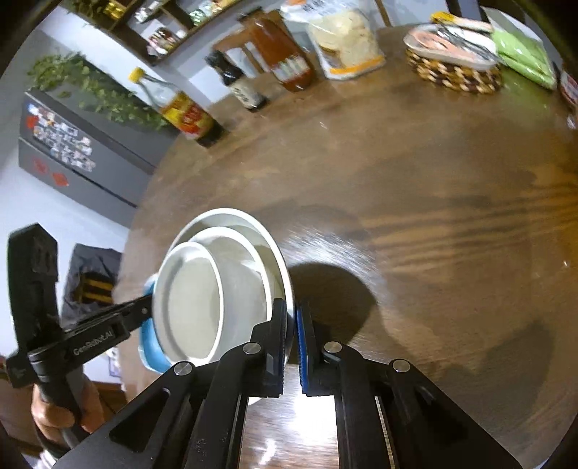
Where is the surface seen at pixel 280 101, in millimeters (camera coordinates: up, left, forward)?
(266, 12, 346)

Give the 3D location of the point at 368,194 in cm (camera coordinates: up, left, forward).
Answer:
(5.0, -7.7, 19.6)

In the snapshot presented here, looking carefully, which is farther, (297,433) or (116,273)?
(116,273)

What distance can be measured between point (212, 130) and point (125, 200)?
1326mm

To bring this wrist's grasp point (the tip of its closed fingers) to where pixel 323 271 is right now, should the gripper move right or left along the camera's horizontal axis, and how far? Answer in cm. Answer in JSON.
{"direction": "right", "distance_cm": 3.1}

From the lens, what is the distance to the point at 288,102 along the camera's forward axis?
330mm

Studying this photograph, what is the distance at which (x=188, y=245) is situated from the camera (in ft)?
0.454

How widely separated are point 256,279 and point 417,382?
0.328 feet

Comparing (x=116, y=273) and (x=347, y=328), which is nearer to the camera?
(x=347, y=328)

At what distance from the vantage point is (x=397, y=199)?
0.587 feet

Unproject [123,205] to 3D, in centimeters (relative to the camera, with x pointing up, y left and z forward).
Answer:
(30.7, 120.5, 129.6)

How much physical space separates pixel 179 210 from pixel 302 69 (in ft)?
1.102

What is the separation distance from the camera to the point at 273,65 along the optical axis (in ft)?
0.913

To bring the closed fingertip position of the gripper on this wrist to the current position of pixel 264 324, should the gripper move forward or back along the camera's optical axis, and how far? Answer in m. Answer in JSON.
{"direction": "back", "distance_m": 0.032}

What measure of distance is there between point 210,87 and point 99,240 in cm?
150.4

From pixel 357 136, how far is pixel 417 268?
6.48 inches

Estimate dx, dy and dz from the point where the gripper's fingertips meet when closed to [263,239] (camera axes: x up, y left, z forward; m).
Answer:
(0.041, 0.015, 0.005)

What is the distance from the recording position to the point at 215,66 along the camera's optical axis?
27.8 centimetres

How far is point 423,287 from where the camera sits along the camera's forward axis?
14.5 cm

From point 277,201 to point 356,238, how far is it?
10.7 centimetres

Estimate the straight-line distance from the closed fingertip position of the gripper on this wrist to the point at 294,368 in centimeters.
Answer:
8.4

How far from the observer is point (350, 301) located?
0.171 meters

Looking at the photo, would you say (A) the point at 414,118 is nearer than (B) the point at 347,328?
No

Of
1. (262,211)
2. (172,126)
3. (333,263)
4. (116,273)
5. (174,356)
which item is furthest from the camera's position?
(172,126)

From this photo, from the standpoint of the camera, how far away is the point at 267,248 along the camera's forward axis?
132mm

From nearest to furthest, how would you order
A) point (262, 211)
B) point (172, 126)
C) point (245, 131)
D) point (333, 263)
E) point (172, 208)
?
point (333, 263), point (262, 211), point (245, 131), point (172, 208), point (172, 126)

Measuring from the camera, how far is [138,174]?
3.477ft
